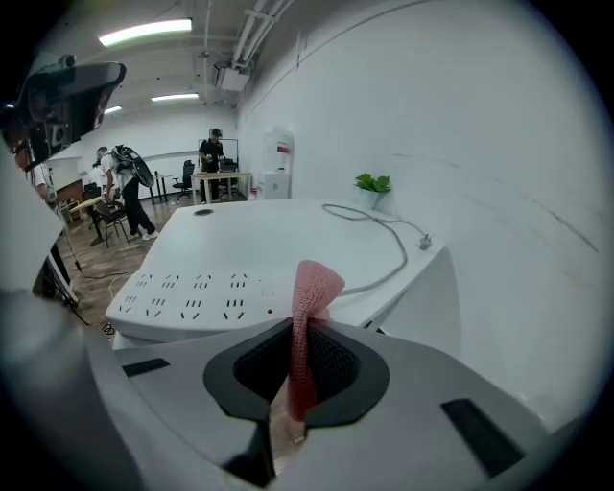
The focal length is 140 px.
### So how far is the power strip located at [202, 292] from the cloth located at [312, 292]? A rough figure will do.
Around 5 in, point to point.

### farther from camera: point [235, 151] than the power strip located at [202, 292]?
Yes.

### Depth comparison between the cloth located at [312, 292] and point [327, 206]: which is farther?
Point [327, 206] is the more distant one.

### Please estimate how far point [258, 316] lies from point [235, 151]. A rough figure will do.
About 205 in.

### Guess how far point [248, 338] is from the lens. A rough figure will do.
Approximately 3 in.

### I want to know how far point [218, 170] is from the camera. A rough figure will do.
Around 110 in.

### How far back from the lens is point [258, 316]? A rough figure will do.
Close to 5 in.

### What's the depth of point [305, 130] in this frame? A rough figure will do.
Close to 44 in.

